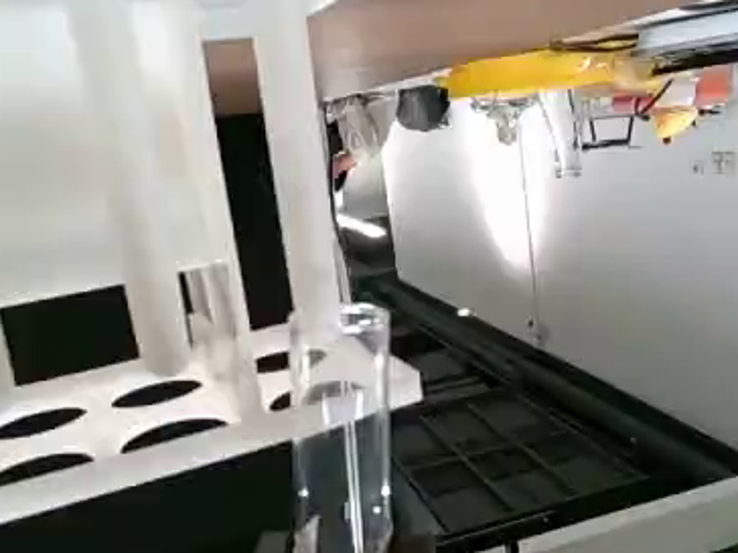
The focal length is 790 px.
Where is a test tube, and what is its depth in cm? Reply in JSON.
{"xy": [339, 357], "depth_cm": 13.3}
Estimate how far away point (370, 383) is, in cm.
13.5
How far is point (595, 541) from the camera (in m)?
3.813
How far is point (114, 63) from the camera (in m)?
0.127
